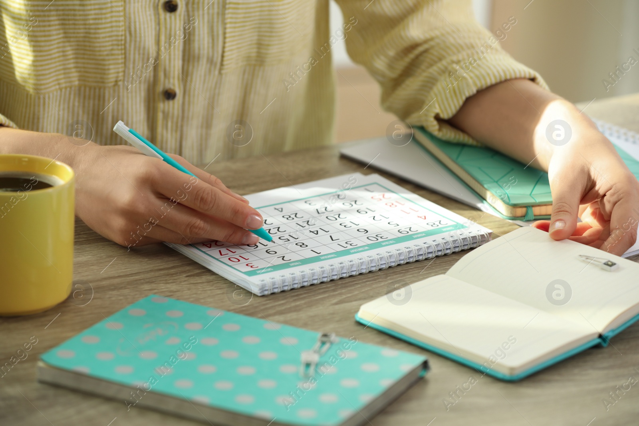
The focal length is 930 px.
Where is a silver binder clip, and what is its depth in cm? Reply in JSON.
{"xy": [316, 354], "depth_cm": 49.5}
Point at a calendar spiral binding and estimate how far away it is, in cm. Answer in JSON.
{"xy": [373, 261], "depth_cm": 60.4}
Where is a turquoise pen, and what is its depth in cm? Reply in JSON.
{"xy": [164, 157], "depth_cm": 62.7}
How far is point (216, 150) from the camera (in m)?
0.923
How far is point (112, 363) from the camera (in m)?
0.489
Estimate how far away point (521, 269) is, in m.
0.585
